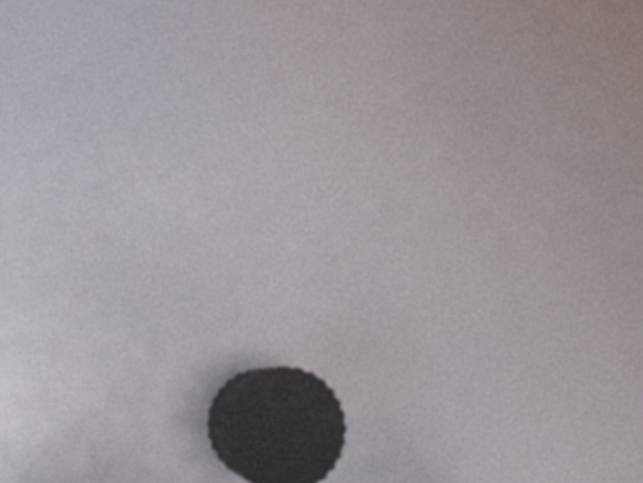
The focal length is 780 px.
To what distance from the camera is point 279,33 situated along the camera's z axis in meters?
0.169

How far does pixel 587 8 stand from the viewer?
0.633 feet

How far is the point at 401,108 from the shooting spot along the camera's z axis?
17.4 centimetres

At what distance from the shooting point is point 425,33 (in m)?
0.179

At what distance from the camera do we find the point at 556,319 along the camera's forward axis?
176 millimetres
